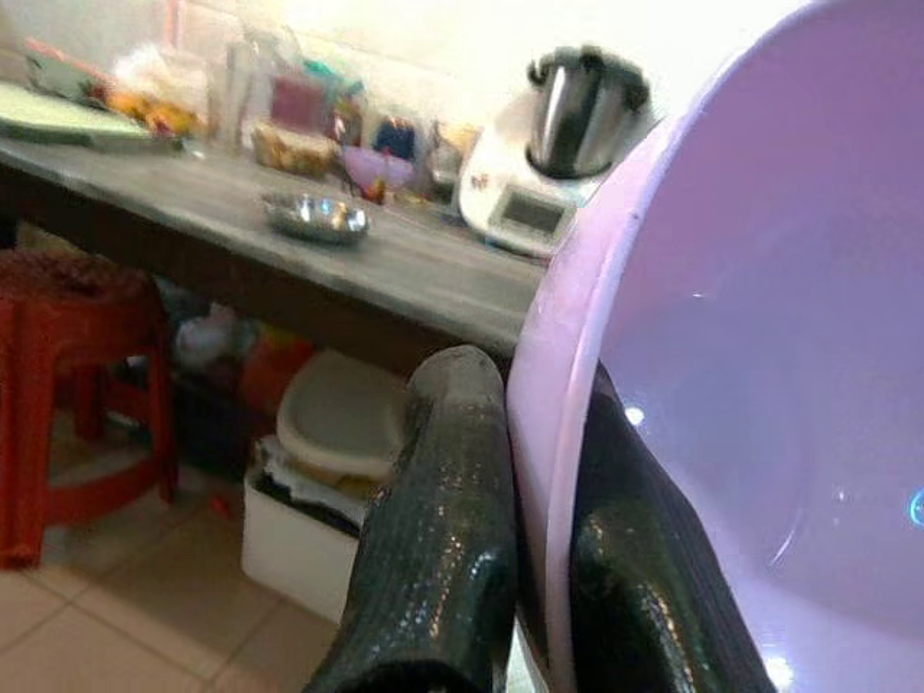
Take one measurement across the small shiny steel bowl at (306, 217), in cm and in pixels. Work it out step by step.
Physical size ~ 12.2 cm
Edge pixels: (264, 211), (368, 226)
Size in the image = sqrt((368 - 264)**2 + (226 - 211)**2) = 105 px
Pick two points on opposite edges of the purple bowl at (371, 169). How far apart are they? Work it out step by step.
Physical size ~ 13.1 cm
Edge pixels: (343, 165), (412, 176)
Size in the image = sqrt((412 - 343)**2 + (176 - 165)**2) = 70 px
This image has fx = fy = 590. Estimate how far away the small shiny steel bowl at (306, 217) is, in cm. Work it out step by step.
Distance = focal length * physical size / size in the image = 590 * 12.2 / 105 = 68.6 cm
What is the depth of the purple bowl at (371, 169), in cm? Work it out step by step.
Distance = focal length * physical size / size in the image = 590 * 13.1 / 70 = 110.4 cm
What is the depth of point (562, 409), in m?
0.061
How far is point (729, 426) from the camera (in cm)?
13.4
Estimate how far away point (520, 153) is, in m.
0.988
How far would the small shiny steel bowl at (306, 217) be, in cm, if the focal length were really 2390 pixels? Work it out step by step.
Distance = focal length * physical size / size in the image = 2390 * 12.2 / 105 = 277.7 cm
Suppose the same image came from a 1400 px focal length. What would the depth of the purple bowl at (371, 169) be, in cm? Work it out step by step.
Distance = focal length * physical size / size in the image = 1400 * 13.1 / 70 = 262.0 cm
